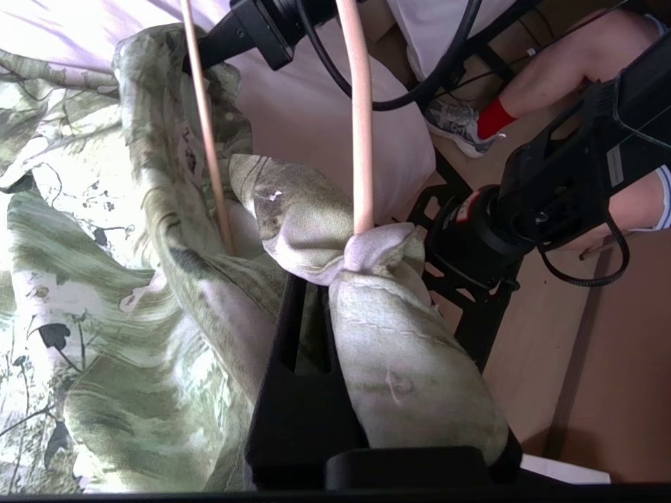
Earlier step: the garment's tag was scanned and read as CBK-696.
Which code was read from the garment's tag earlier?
The code read from the tag was CBK-696.
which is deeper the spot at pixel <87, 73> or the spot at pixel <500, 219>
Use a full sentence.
Of the spot at pixel <87, 73> and the spot at pixel <500, 219>, the one sitting further away is the spot at pixel <500, 219>.
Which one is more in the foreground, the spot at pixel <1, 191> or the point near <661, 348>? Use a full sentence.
Comparing how far the spot at pixel <1, 191> and the point near <661, 348> are from the camera, the nearer is the spot at pixel <1, 191>.
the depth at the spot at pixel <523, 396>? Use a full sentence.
Along the camera's viewing axis, the spot at pixel <523, 396> is 1.553 m out.
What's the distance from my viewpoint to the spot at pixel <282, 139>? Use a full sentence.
In this image, the depth of the spot at pixel <282, 139> is roughly 0.501 m.
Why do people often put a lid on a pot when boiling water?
A lid traps heat and steam, so the water comes to a boil faster.
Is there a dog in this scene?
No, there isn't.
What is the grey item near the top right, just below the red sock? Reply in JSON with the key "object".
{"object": "shoe"}
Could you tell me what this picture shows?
A black robot gripper is close to green and white patterned fabric with thin pinkish rods by it, while other black robot parts and a person's bare legs are visible nearby.
